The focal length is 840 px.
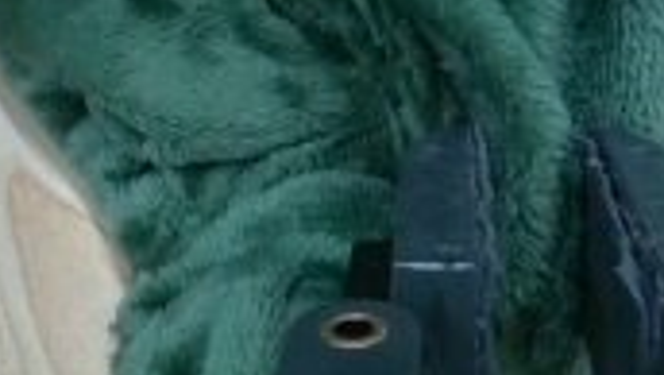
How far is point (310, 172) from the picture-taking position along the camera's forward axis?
0.528 ft

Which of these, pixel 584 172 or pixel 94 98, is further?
pixel 94 98

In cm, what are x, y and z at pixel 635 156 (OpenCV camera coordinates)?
(3.3, -0.3, 8.8)

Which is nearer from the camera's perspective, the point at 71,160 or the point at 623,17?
the point at 623,17

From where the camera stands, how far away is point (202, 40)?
0.556ft

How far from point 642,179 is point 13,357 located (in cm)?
13.0

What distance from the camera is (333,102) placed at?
166 millimetres

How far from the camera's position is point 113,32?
0.165 meters

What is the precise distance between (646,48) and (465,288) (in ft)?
0.131

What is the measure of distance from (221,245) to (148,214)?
0.072ft

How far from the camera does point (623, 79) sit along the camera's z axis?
3.71 inches

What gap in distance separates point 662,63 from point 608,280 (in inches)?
1.17

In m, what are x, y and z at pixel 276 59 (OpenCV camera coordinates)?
(-0.011, -0.026, 0.169)

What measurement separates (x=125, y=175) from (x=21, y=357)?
3.9cm

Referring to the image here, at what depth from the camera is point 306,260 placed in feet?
0.448

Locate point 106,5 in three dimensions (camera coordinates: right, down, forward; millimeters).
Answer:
(-43, -35, 167)

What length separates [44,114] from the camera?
0.574 feet

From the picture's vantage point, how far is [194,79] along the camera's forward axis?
0.538 ft

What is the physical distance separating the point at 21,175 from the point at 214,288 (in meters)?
0.081

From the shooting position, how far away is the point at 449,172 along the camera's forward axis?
9.1 centimetres

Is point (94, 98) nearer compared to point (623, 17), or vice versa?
point (623, 17)
